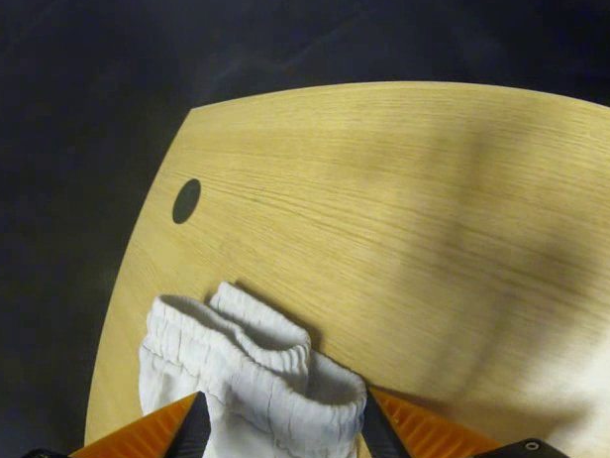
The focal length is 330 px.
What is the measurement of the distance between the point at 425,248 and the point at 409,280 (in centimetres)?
1.6

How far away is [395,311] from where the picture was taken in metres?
0.129

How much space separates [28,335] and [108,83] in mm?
387

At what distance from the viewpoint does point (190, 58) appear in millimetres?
363

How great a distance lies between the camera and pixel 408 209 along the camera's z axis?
0.461 ft

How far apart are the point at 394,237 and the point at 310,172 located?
7.5cm

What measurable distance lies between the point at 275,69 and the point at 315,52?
2.49 inches

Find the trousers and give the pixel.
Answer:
[253, 454]

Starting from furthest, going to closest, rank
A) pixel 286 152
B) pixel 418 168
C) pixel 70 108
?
pixel 70 108, pixel 286 152, pixel 418 168

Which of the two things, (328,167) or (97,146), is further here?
(97,146)

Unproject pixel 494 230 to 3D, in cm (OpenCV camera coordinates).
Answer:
(7.4, -0.3, 11.2)

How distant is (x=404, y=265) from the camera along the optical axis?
133 mm

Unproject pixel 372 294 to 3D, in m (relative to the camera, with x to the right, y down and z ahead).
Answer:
(0.030, 0.032, 0.139)

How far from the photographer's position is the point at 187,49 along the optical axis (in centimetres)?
35.2

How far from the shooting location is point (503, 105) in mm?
122

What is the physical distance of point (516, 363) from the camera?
3.51 inches

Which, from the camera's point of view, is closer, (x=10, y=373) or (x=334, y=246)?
(x=334, y=246)

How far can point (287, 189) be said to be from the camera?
0.661ft
